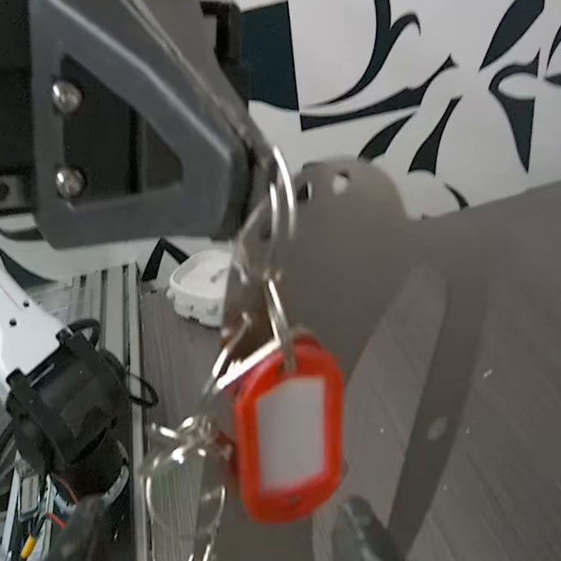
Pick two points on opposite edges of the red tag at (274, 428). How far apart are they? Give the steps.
Actual size: about 2.0 cm
Edge pixels: (235, 428), (342, 428)
Apparent size = 342 - 235 = 107 px
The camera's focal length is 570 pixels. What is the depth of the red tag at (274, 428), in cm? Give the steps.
Depth = focal length * actual size / apparent size = 570 * 2.0 / 107 = 10.7 cm
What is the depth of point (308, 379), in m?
0.106
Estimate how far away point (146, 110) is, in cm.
12.3
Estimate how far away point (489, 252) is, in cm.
68.4
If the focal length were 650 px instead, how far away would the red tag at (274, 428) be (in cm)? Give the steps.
Depth = focal length * actual size / apparent size = 650 * 2.0 / 107 = 12.1 cm
